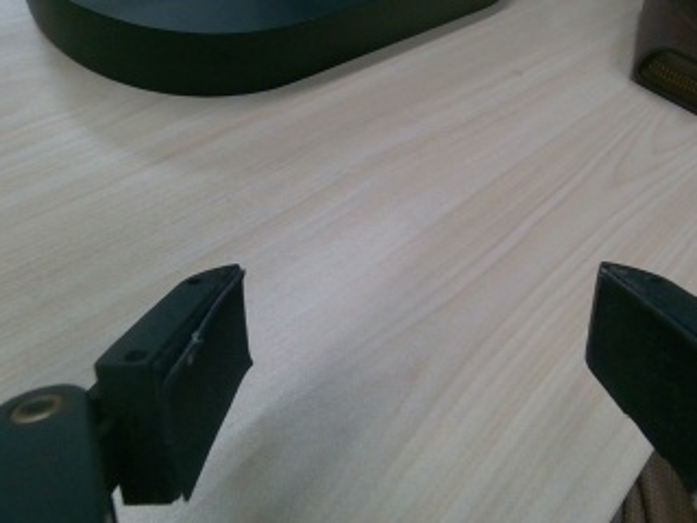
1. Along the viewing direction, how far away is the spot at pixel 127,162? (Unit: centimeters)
Close to 17.8 centimeters.
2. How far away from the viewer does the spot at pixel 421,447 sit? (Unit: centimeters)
13.9 centimeters, roughly.
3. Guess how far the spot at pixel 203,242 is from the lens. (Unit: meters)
Around 0.165 meters.
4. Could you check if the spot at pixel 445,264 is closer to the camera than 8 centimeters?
Nope.
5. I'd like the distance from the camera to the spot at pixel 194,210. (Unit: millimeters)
It's 172 millimeters away.
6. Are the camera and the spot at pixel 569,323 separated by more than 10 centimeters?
Yep.
